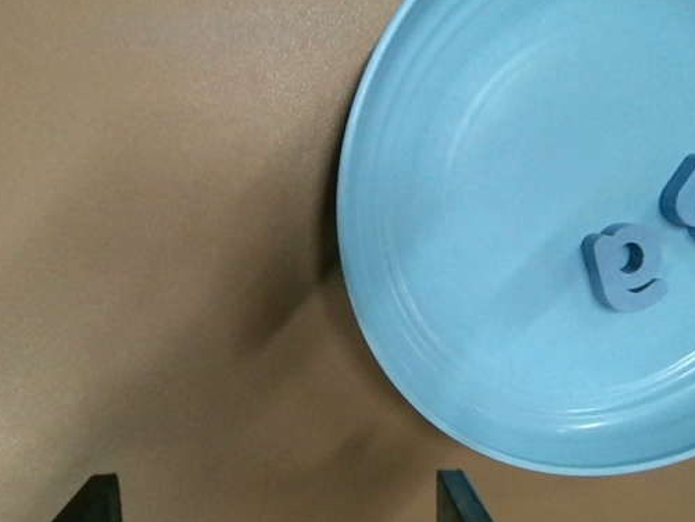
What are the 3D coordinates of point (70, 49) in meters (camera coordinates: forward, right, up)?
(0.168, -0.089, 0.068)

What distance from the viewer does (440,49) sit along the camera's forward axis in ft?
0.577

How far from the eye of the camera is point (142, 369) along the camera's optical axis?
0.192 m

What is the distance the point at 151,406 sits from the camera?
19.5cm

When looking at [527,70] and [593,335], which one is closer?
[527,70]

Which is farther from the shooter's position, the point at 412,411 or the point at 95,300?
the point at 412,411

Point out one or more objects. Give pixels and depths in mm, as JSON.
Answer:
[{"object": "blue plate", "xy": [425, 350], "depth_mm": 192}]

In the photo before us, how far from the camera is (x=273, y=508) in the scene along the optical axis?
210mm

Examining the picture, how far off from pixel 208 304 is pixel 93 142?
0.219 feet

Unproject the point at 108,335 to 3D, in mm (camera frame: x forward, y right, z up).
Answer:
(187, -86, -27)

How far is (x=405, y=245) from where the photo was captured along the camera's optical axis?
0.188 m

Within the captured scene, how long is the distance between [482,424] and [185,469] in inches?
4.49

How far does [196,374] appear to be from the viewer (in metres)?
0.195

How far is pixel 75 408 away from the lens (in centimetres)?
19.1

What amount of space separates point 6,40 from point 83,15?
26mm

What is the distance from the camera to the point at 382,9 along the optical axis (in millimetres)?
179

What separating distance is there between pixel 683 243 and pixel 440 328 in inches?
3.76

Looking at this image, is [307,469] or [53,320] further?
[307,469]
